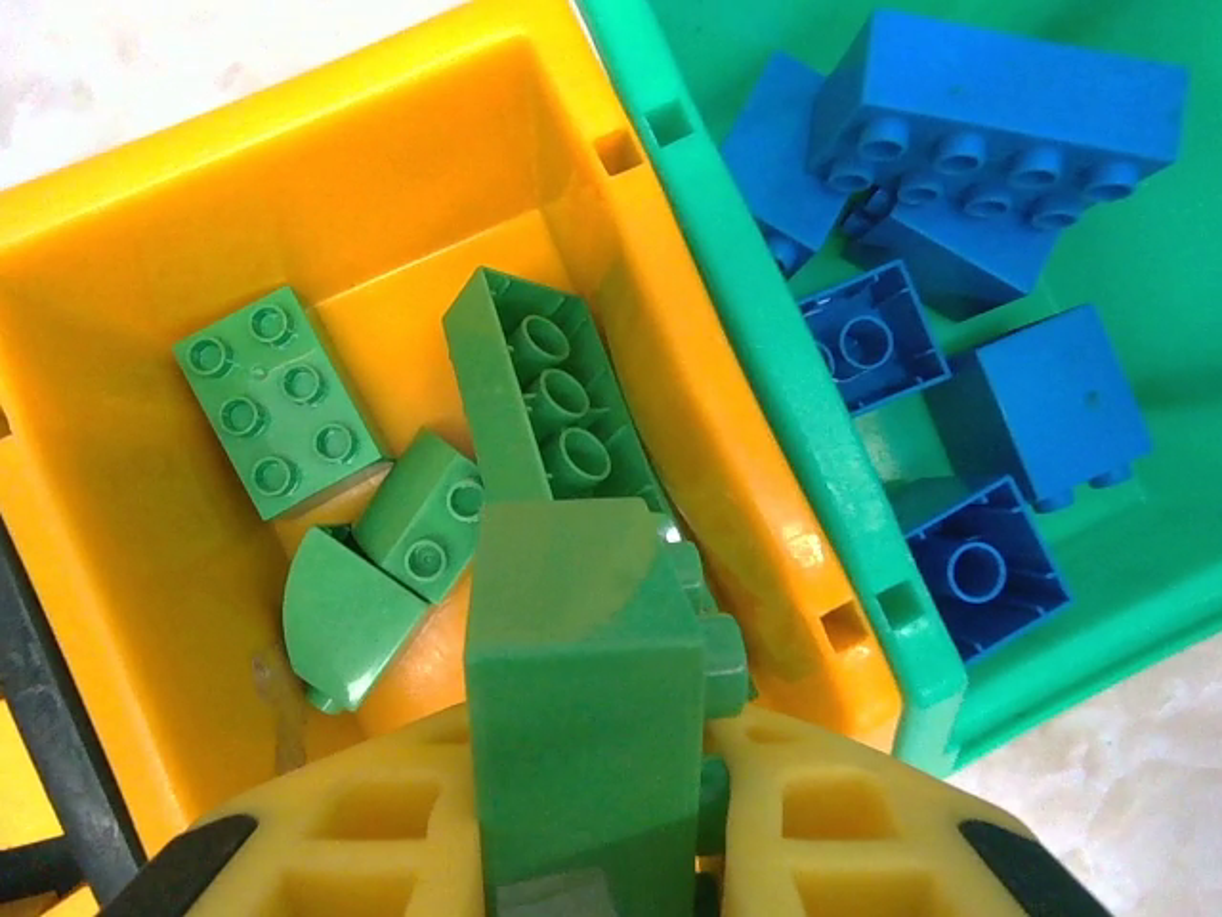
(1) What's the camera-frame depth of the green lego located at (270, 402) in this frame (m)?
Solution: 0.175 m
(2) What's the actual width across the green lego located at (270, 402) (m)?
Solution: 0.031 m
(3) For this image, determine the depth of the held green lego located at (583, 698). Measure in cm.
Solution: 6.0 cm
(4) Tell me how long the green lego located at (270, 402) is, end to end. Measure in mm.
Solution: 47 mm
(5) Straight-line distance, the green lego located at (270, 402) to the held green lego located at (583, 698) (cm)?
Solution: 14.1 cm
